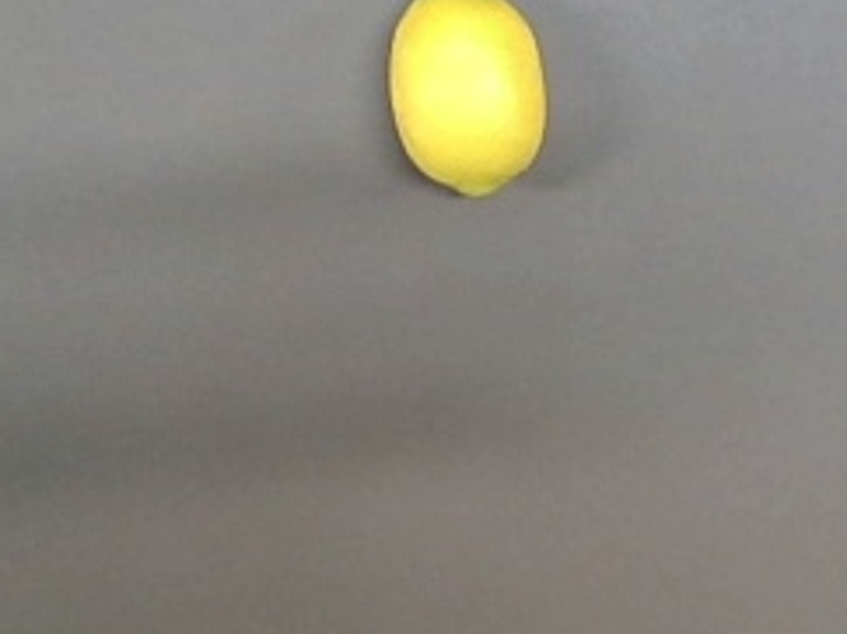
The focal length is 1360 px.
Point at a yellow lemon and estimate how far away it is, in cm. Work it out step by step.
Position in the image: (463, 47)
Edges: (390, 80), (544, 80)
Size in pixels = 544 − 390 = 154 px
Physical size ≈ 6.2 cm
Depth = focal length × physical size ÷ size in pixels = 1360 × 6.2 ÷ 154 = 54.8 cm
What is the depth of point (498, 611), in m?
0.65
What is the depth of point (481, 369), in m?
0.62
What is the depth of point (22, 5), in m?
0.58
